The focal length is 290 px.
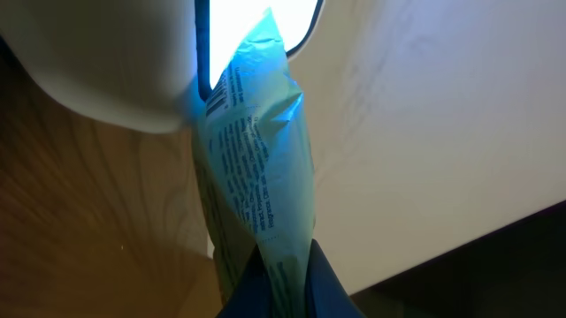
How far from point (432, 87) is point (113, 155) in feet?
0.756

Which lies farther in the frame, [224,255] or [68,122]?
[68,122]

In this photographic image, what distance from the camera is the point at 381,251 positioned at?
1.369 ft

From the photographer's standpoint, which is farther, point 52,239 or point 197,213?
point 197,213

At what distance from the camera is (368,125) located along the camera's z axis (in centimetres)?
25.5

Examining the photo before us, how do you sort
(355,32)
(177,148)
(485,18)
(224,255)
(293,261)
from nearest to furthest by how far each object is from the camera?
1. (293,261)
2. (224,255)
3. (485,18)
4. (355,32)
5. (177,148)

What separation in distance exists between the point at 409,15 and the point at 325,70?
0.071 metres

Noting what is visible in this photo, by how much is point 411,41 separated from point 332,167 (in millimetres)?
153

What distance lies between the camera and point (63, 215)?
0.169 m

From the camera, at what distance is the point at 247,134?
0.086m

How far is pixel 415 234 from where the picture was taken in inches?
14.12

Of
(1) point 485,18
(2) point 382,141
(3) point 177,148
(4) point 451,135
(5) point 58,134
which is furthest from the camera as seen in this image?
(3) point 177,148

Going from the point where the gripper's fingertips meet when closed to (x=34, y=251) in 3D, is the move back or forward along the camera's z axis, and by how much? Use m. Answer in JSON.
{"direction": "forward", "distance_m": 0.065}

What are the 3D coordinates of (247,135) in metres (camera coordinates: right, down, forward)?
(-0.010, -0.007, 0.086)

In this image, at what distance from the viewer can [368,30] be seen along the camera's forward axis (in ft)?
0.645

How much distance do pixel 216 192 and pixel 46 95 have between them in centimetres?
9.8

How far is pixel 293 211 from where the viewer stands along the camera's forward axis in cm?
7.7

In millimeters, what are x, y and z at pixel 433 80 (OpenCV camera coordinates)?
(111, -56, 206)

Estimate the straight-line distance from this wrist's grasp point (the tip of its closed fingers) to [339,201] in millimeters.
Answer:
270

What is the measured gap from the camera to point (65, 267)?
0.194 metres

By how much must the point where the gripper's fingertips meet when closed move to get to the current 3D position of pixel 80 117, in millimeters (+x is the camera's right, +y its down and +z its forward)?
(-104, -56, 54)

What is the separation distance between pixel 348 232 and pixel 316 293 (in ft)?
1.189

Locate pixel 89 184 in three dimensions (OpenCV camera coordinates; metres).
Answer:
(-0.120, 0.017, 0.180)

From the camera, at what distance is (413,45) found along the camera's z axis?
19.4 cm

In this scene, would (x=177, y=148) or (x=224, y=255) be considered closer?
(x=224, y=255)

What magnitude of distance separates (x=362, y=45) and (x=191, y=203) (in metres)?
0.347

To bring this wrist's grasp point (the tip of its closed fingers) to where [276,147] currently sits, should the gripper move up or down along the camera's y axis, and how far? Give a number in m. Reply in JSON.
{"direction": "up", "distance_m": 0.038}
